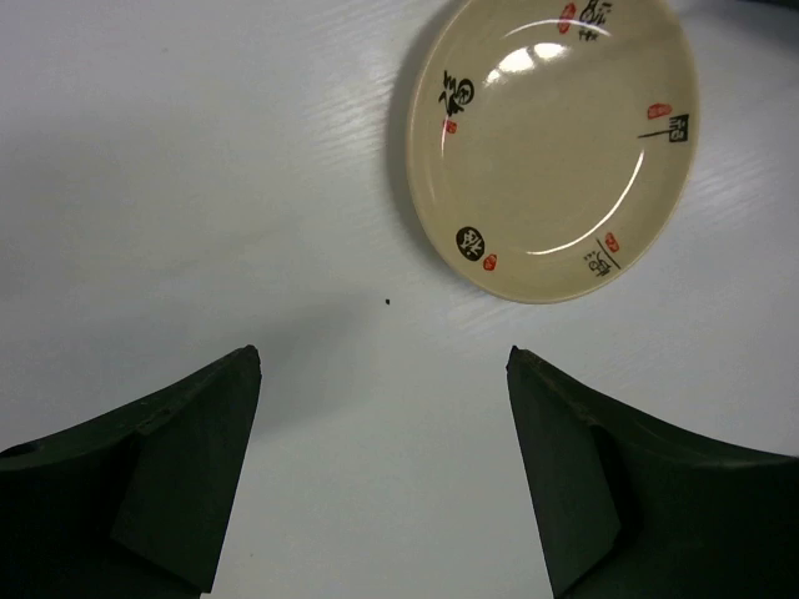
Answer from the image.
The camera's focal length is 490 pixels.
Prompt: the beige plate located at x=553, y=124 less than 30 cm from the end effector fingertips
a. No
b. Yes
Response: b. Yes

